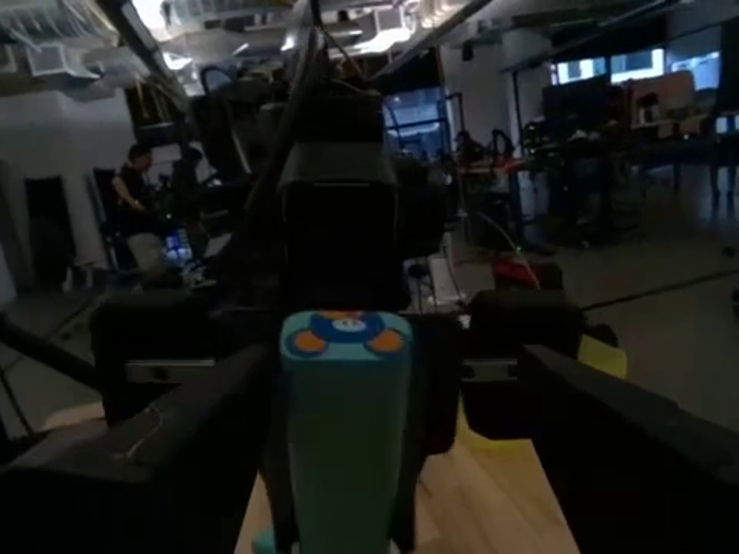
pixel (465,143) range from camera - 4.99 m
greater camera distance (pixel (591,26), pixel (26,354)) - Pixel (591,26)
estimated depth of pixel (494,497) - 0.45 m
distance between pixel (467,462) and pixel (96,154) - 5.47 m
